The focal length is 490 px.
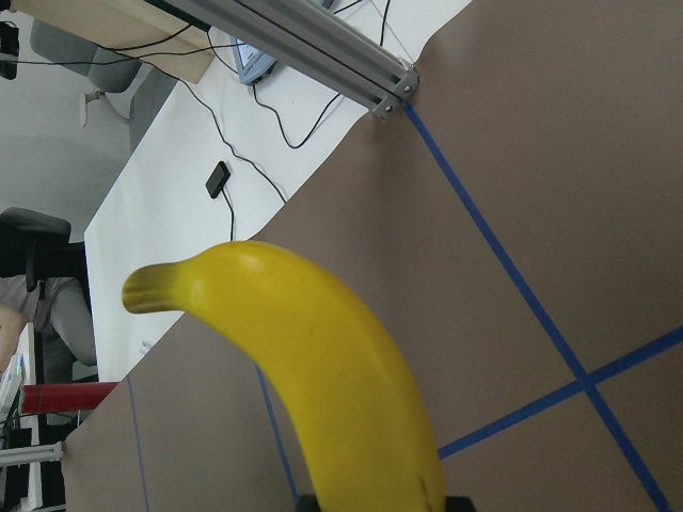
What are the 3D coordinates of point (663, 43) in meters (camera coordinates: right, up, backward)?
(0.268, 0.176, -0.407)

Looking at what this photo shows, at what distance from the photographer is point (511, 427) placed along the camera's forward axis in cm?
45.4

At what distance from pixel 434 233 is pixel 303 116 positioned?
46.8cm

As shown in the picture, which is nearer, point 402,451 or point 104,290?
point 402,451

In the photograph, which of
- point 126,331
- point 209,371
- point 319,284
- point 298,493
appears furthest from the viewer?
point 126,331

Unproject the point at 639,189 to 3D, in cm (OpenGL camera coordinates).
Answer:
(24.6, 5.4, -40.5)

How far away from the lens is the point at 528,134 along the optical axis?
0.480 m

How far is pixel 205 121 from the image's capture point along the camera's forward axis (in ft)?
3.833

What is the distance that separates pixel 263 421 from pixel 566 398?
0.431 meters

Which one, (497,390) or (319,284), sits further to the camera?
(497,390)

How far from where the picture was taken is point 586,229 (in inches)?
16.95

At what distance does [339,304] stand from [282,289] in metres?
0.019

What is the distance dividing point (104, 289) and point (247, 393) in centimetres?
93.1

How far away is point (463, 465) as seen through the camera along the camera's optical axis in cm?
48.1

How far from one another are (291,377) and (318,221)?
21.06 inches

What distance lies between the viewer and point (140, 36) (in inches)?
43.26

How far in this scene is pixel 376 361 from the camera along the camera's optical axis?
144 mm

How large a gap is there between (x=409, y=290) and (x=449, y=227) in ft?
0.277

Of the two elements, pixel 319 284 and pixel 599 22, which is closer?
pixel 319 284

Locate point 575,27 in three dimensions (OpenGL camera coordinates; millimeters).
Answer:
(220, 214, -462)

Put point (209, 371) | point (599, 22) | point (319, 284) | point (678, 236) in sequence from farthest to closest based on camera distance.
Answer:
point (209, 371) > point (599, 22) > point (678, 236) > point (319, 284)

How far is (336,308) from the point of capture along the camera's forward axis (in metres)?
0.151

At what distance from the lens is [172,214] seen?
1222mm
